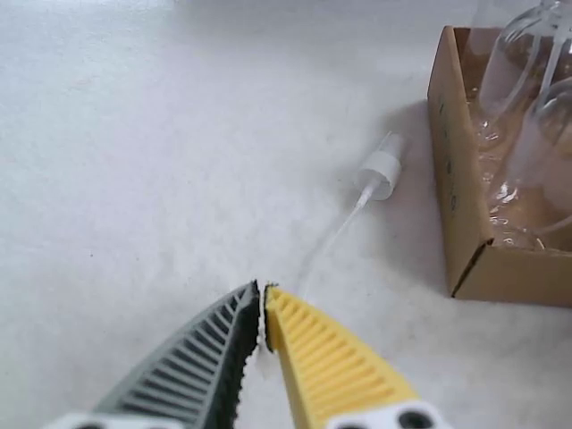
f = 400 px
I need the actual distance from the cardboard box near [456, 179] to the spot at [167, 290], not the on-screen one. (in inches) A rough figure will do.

~6in.

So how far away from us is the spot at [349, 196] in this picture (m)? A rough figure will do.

~0.24m.

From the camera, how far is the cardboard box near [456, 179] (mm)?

~197mm.

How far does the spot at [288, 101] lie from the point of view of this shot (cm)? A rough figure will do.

~29cm.

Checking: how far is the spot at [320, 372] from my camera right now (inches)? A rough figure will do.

~4in.

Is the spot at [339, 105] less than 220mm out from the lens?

No.

